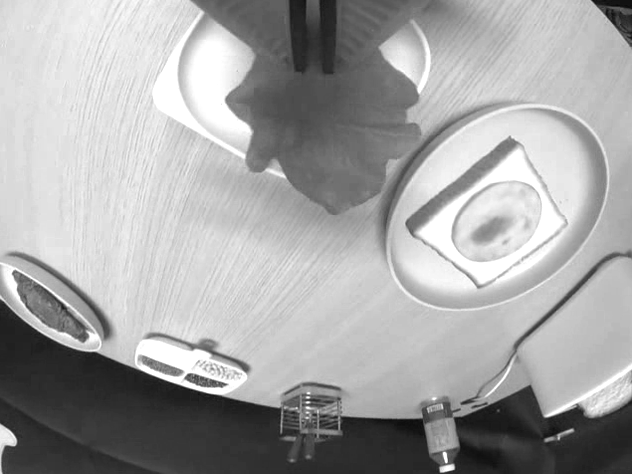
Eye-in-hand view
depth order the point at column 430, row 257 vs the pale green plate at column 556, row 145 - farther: point at column 430, row 257
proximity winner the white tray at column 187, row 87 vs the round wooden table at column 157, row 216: white tray
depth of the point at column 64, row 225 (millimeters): 248
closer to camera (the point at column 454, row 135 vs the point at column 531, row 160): point at column 454, row 135
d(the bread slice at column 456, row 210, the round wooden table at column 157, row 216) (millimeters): 229
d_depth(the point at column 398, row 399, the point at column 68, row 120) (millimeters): 365
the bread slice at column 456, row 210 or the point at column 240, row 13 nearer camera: point at column 240, row 13
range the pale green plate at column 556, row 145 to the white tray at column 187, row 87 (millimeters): 261
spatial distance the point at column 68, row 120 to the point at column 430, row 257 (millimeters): 313
